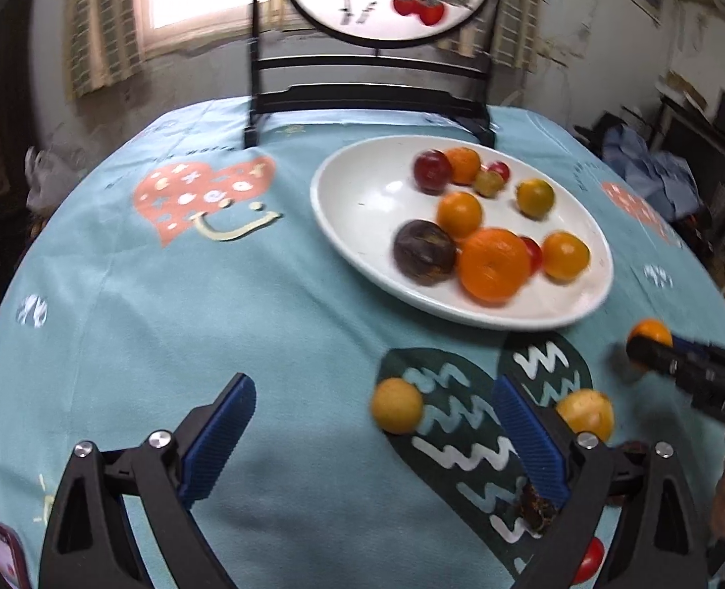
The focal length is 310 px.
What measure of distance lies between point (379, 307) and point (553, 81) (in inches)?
52.28

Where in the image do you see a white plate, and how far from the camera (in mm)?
(363, 206), 255 mm

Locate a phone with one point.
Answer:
[0, 554]

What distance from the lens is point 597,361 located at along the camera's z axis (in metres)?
0.171

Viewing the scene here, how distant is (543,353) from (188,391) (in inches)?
8.51

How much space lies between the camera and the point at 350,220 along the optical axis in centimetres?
23.5

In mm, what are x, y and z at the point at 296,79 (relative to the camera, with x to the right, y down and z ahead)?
(-225, -707, 833)

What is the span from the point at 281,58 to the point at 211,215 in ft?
0.888

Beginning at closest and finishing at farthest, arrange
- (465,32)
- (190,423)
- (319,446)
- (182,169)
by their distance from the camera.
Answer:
(190,423)
(319,446)
(182,169)
(465,32)

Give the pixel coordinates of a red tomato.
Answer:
(590, 564)

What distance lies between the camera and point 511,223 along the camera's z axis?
259mm

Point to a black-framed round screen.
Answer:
(368, 3)

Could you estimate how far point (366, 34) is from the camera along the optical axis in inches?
12.60

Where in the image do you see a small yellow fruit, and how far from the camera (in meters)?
(397, 405), 0.135 meters

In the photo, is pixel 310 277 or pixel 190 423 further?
pixel 310 277

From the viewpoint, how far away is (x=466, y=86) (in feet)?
2.932

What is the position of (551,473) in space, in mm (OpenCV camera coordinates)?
(50, 48, 61)

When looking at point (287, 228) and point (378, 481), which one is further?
point (287, 228)

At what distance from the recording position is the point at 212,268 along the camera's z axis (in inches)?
7.98

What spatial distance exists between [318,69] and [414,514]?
1107 mm

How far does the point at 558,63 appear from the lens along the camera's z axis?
79.6 centimetres

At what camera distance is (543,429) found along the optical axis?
73 millimetres
